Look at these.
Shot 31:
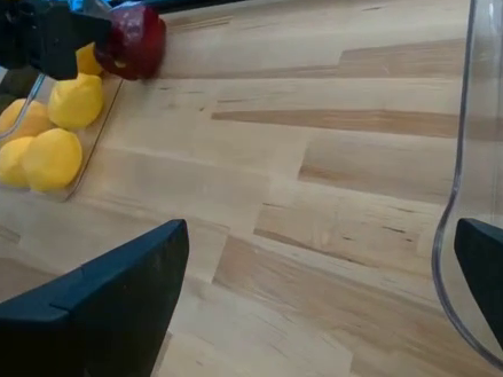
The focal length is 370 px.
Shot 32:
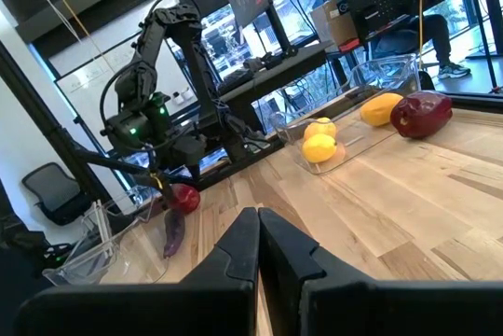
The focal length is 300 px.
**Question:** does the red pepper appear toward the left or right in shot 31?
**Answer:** left

